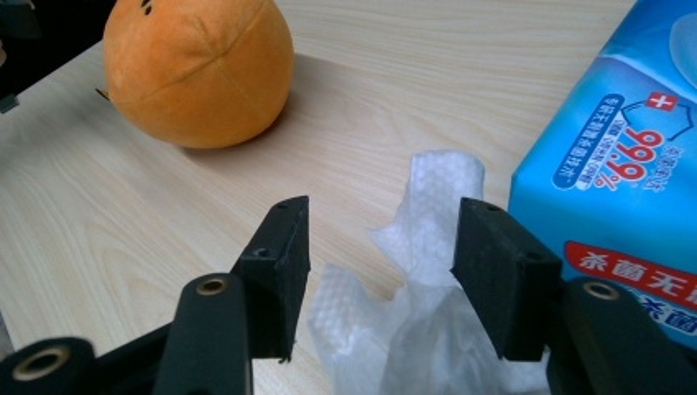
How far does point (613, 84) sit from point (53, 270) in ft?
1.06

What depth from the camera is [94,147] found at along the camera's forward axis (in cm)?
32.9

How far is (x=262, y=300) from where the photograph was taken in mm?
72

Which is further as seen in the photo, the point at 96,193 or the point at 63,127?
the point at 63,127

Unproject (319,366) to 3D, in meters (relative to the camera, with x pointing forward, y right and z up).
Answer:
(0.151, -0.012, -0.072)

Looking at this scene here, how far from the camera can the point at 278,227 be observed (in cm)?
8.3

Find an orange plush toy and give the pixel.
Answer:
(198, 69)

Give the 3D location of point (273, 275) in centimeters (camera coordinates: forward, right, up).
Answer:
(7.0, -1.5, -1.5)

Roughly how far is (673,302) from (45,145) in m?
0.48

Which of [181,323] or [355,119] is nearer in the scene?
[181,323]

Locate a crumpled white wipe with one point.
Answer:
(420, 272)

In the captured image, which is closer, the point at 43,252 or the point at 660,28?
the point at 660,28

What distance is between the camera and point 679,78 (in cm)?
11.1

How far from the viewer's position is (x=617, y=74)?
0.12 m

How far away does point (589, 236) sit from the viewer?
0.336 feet

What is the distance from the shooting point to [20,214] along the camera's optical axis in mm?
292

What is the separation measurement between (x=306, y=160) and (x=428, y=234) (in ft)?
0.47

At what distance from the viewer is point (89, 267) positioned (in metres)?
0.23
